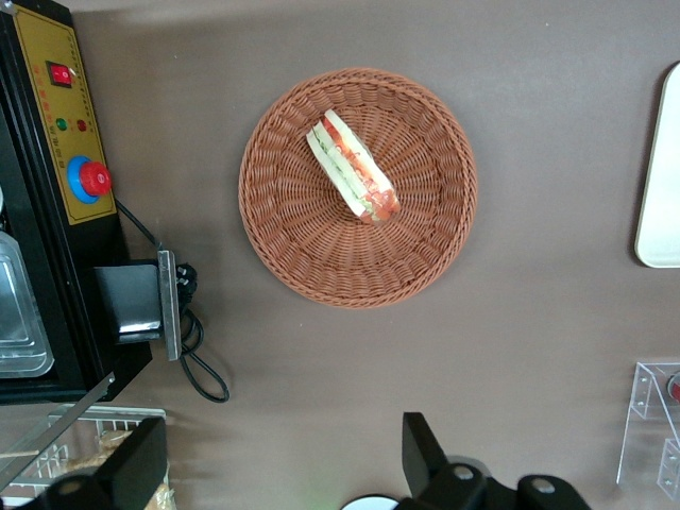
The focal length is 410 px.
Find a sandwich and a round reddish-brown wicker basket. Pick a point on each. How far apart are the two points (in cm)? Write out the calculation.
Sandwich: pixel (352, 168), depth ≈ 45.2 cm
Round reddish-brown wicker basket: pixel (287, 235), depth ≈ 56.3 cm
Difference in the image plane ≈ 10.9 cm
Depth difference = 56.3 − 45.2 = 11.1 cm
Total distance = √(difference in the image plane² + depth difference²) = √(10.9² + 11.1²) = 15.6 cm
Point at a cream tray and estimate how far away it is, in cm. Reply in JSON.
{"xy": [661, 213], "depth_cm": 54.6}
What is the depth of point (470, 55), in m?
0.51
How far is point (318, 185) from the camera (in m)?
0.54
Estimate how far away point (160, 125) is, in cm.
54.7
